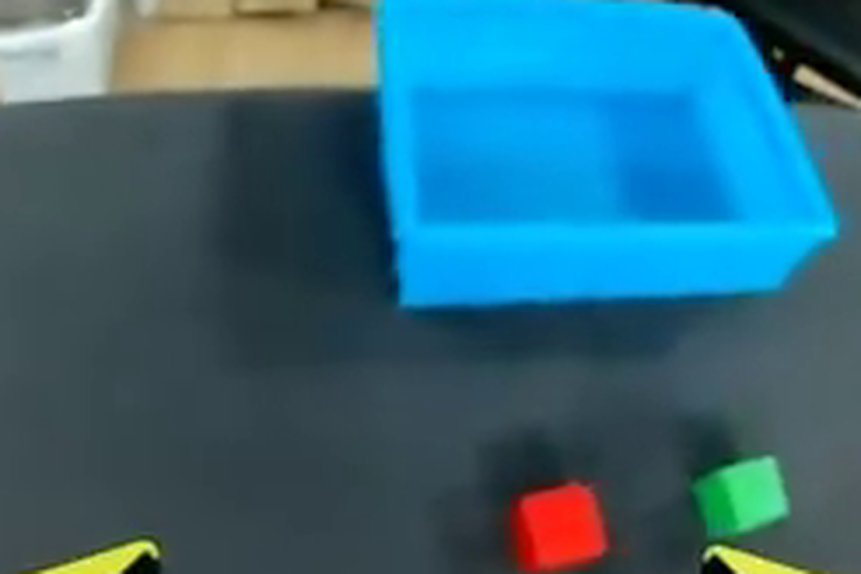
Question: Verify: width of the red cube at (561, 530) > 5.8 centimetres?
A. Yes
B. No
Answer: B

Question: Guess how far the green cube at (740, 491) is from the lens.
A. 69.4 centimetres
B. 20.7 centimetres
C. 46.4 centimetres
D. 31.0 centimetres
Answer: D

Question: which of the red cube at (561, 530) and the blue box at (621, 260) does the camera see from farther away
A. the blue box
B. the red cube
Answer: A

